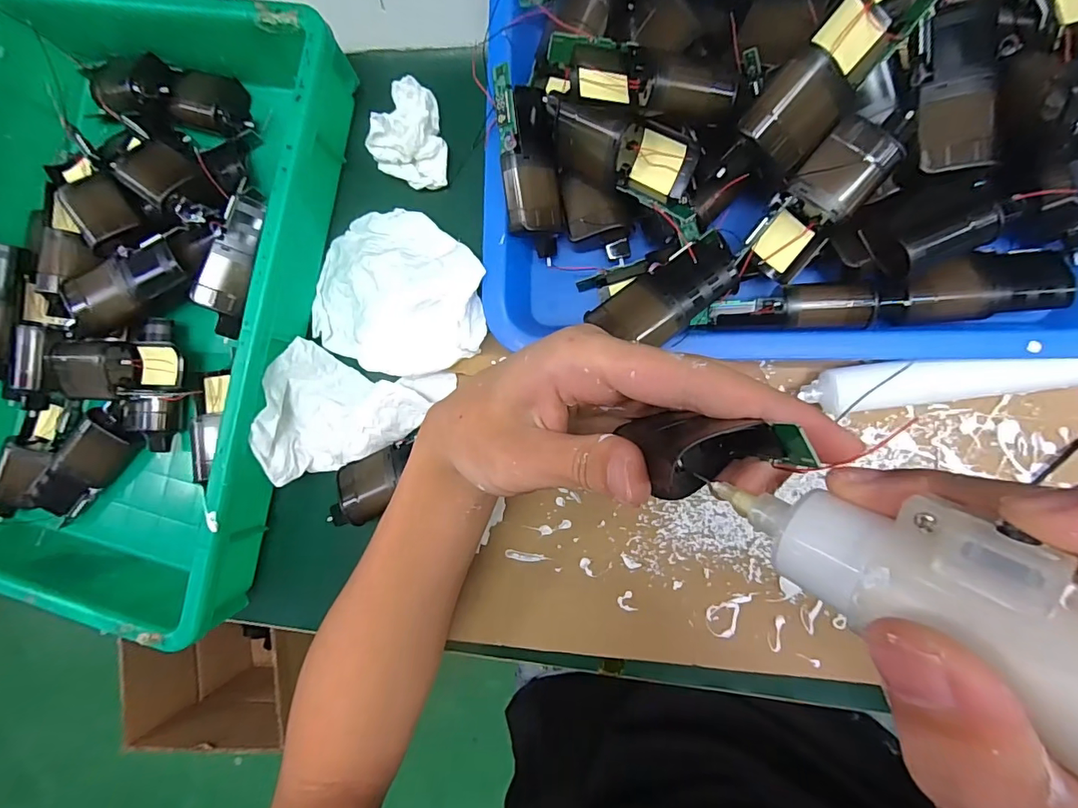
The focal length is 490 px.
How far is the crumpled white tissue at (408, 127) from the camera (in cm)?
30.7
